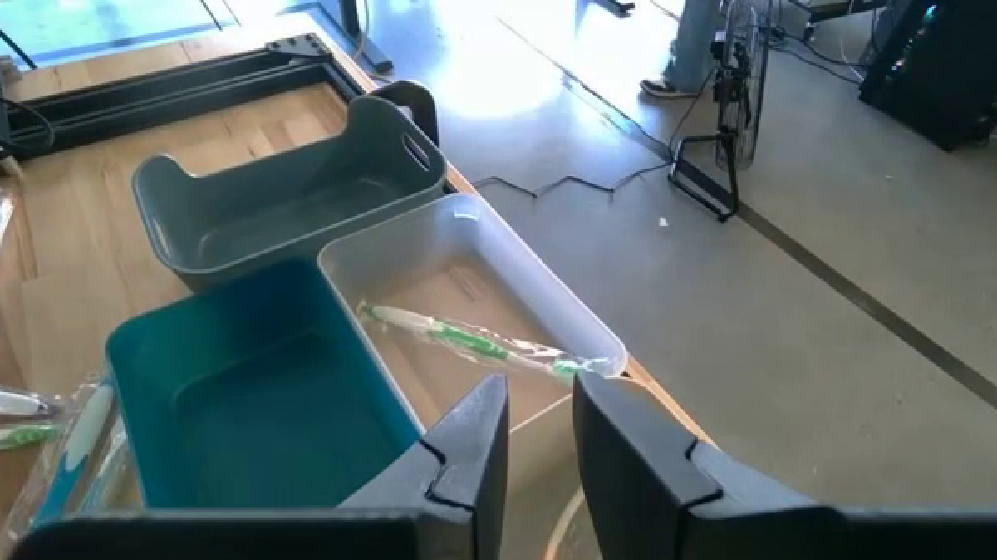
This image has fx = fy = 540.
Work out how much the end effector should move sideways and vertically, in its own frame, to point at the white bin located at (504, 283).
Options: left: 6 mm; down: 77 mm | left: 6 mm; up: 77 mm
left: 6 mm; down: 77 mm
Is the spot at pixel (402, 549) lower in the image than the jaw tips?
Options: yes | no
yes
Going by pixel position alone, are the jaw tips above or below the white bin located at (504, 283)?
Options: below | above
below
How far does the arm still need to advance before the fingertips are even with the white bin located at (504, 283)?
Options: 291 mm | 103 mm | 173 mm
291 mm
